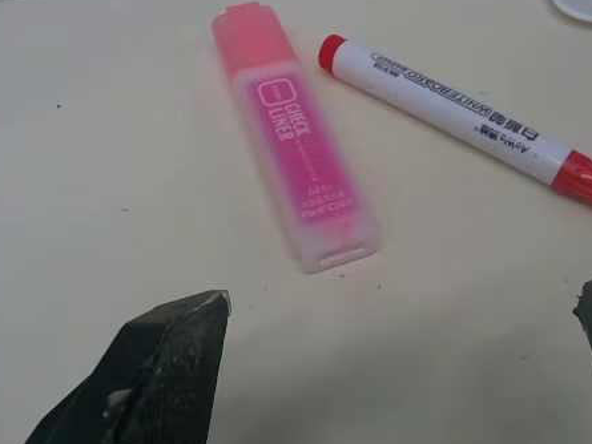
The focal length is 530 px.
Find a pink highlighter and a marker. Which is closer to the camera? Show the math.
Pink highlighter: at (331, 226), depth ≈ 14.7 cm
Marker: at (435, 103), depth ≈ 17.5 cm
Depths: 14.7 < 17.5
Closer to the camera: pink highlighter
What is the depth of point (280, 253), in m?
0.158
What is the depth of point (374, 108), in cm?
18.8
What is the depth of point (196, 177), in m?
0.171
